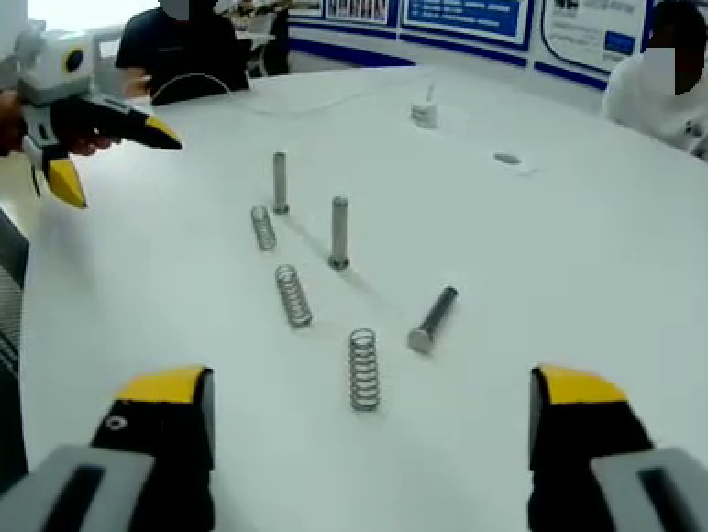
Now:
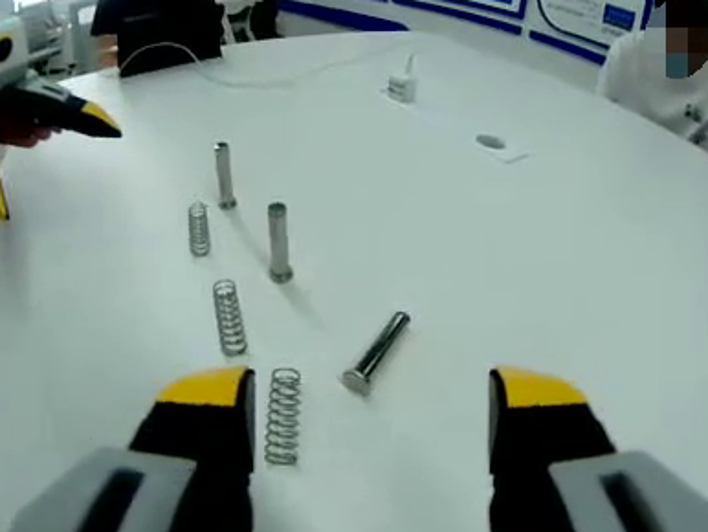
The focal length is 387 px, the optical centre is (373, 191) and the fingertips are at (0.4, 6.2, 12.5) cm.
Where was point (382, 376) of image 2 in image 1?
[439, 337]
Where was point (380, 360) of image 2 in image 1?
[437, 324]
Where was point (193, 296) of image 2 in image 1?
[261, 282]
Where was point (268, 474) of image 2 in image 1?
[349, 421]
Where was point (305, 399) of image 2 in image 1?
[379, 354]
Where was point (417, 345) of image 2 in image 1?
[463, 317]
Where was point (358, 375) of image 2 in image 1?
[422, 333]
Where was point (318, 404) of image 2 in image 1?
[387, 360]
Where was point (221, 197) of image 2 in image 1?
[275, 203]
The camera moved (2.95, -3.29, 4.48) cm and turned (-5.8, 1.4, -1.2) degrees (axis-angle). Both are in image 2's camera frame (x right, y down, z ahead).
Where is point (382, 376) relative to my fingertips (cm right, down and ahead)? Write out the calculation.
In image 1: (439, 337)
Lens distortion: noticeable, but triangulation still works here
With the camera's turn undone = (439, 337) rotated by (5.8, -1.4, 1.2) degrees = (425, 294)
Parallax in y = 294 - 376 = -82 px
Pixels from centre = 294 - 191 = 103 px
Depth = (focal length × move down - pixels from centre × move ahead) / parallax = (387 × (-3.29) - 103 × 4.48) / (-82) = (-1273.23 - 461.44) / (-82) = -1734.67 / (-82) = 21.2 cm
Right of the camera ≈ 0.5 cm
Down from the camera ≈ 11.1 cm
From the fingertips = (right, down, depth) - fingertips = (0.5, 11.1, 21.2) - (0.4, 6.2, 12.5) = (0.1, 4.9, 8.7) cm
Between the fingers? no
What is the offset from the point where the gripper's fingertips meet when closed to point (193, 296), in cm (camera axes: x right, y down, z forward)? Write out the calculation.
In image 1: (261, 282)
Lens distortion: too large to triangulate
Depth ≈ 23.2 cm
Right of the camera ≈ -12.1 cm
Down from the camera ≈ 7.0 cm
From the fingertips = (right, down, depth) - fingertips = (-12.1, 7.0, 23.2) - (0.4, 6.2, 12.5) = (-12.5, 0.8, 10.7) cm
Between the fingers? no
